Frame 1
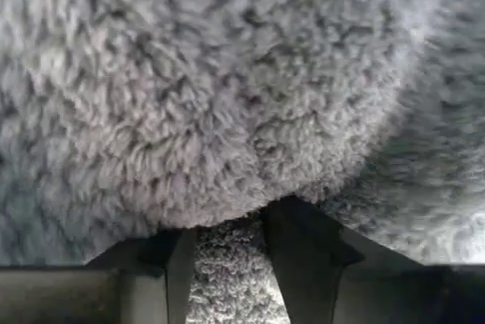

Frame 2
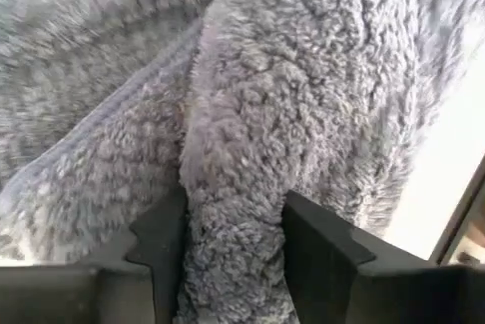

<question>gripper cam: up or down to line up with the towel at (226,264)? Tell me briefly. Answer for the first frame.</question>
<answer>Direction: down.</answer>
